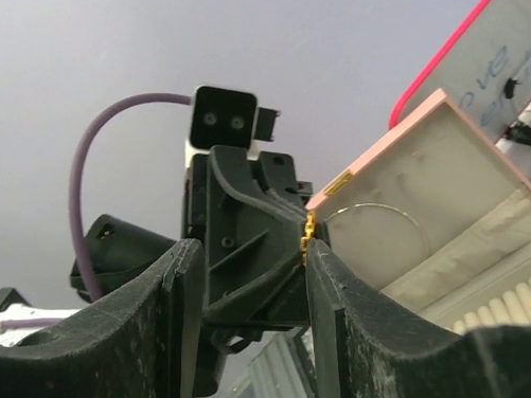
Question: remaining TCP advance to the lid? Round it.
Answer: The lid: 18 centimeters.

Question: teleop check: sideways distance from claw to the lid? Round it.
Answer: I'd say 15 centimeters to the right.

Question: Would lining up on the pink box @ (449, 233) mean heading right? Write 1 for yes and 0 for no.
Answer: 1

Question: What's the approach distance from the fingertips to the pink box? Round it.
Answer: Estimated 17 centimeters.

